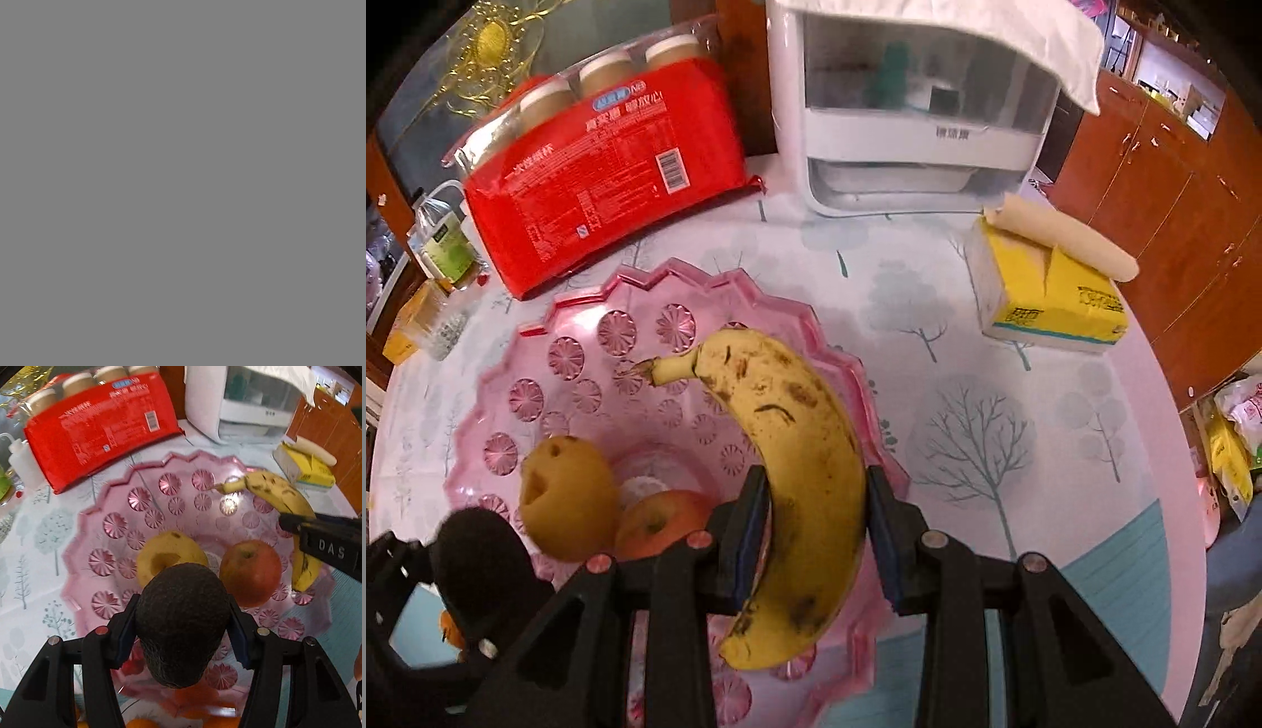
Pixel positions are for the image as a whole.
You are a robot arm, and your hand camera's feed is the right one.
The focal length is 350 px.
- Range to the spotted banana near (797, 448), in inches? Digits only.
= 4.1
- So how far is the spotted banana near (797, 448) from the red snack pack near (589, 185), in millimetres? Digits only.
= 303
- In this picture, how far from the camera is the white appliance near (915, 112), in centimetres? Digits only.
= 19.4
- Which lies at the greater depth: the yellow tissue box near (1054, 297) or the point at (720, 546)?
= yellow tissue box near (1054, 297)
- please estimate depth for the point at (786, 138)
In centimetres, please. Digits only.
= 25.0
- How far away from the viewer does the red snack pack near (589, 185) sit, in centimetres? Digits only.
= 21.9
